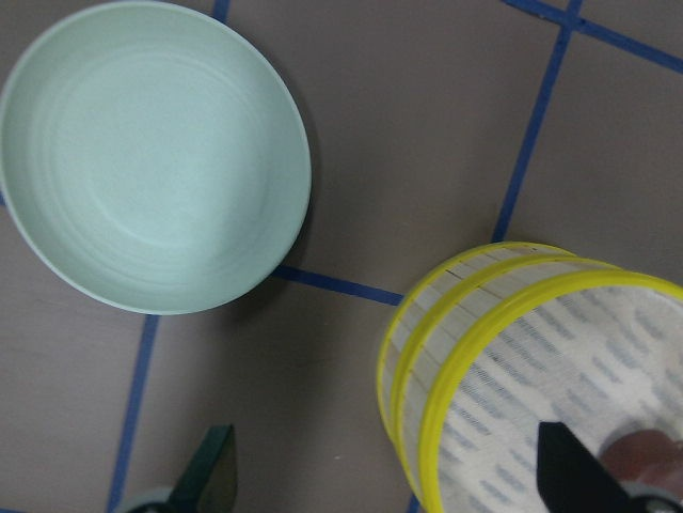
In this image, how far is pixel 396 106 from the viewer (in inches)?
14.46

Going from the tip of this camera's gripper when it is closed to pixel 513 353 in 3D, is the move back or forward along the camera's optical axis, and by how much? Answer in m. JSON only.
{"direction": "forward", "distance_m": 0.156}

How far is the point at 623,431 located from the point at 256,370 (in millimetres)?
266

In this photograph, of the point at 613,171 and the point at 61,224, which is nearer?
the point at 61,224

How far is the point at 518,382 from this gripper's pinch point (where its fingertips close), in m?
0.191

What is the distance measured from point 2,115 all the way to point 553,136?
386 millimetres

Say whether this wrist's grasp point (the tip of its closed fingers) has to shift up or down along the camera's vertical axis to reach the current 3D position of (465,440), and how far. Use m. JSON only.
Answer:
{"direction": "down", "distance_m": 0.061}

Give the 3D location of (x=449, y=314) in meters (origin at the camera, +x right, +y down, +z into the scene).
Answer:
(0.067, 0.035, 0.312)

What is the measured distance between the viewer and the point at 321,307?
386 mm

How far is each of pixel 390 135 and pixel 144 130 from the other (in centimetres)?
17.5

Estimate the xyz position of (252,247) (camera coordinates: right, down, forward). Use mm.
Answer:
(-67, -8, 360)

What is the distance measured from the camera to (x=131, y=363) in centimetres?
37.4

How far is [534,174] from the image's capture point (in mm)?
391

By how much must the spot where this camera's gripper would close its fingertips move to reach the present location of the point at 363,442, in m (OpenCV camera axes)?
(0.003, 0.095, 0.250)

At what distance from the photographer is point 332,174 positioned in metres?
0.370

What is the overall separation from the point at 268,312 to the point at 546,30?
30.0cm

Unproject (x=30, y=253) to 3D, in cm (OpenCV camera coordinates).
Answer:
(-22.3, -0.3, 35.1)

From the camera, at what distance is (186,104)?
34.4cm

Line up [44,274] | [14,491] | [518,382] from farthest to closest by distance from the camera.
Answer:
1. [14,491]
2. [44,274]
3. [518,382]

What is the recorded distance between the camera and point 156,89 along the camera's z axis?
339 mm

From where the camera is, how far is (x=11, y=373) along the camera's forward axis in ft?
1.191

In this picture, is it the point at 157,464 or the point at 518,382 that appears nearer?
the point at 518,382

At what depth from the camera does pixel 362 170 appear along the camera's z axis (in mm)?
372

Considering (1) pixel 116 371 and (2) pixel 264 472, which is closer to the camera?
(1) pixel 116 371

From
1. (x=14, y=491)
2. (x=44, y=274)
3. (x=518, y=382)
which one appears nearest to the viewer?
(x=518, y=382)

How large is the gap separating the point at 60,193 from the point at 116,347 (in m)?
0.118

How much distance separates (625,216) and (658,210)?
0.099ft
